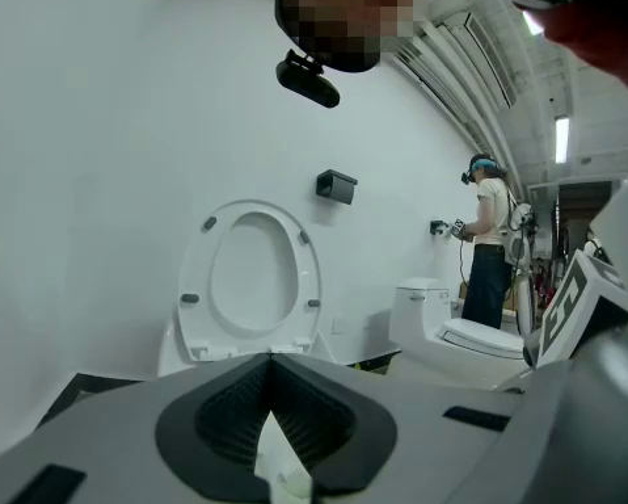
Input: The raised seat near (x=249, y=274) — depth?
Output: 0.465 metres
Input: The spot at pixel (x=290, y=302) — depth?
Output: 0.496 metres
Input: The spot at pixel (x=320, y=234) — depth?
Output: 0.909 metres
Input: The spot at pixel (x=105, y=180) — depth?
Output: 0.433 metres
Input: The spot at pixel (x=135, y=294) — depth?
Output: 0.507 metres
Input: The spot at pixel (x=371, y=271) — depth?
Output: 1.104 metres
